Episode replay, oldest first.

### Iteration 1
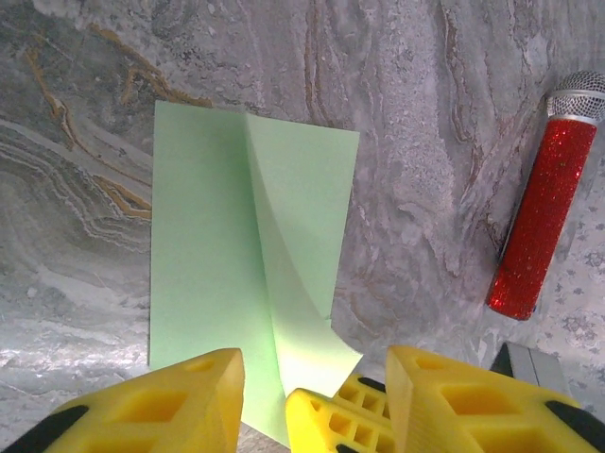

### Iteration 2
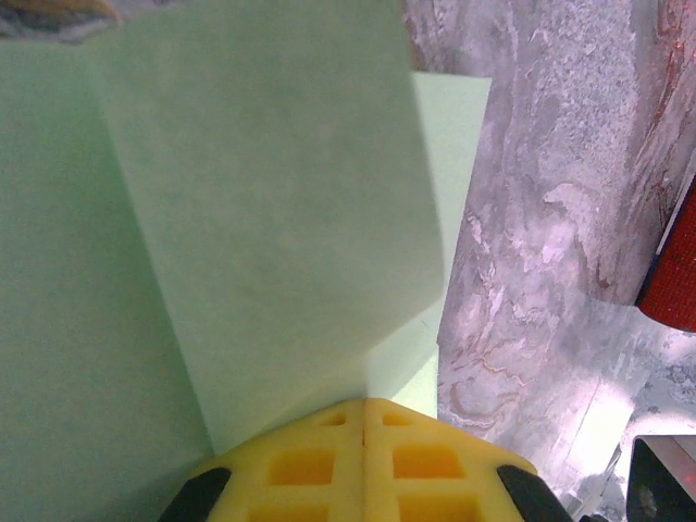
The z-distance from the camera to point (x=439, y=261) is 9.4 centimeters.
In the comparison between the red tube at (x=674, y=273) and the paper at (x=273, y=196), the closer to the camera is the paper.
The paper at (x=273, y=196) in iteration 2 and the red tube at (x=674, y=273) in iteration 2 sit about 28.2 centimeters from each other.
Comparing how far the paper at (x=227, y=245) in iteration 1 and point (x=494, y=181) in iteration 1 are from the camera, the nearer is the paper at (x=227, y=245) in iteration 1.
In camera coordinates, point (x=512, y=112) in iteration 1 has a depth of 30.6 centimeters.
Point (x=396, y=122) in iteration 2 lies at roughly 6.9 centimeters from the camera.
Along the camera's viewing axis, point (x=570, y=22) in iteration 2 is 9.9 centimeters out.
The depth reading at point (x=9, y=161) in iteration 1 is 10.0 centimeters.
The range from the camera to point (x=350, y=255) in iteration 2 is 7.3 centimeters.
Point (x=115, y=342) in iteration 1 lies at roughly 13.1 centimeters from the camera.
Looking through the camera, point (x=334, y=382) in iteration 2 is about 8.2 centimeters away.
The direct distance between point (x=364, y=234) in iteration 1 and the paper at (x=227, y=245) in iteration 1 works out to 8.8 centimeters.
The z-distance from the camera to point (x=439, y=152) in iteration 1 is 24.4 centimeters.
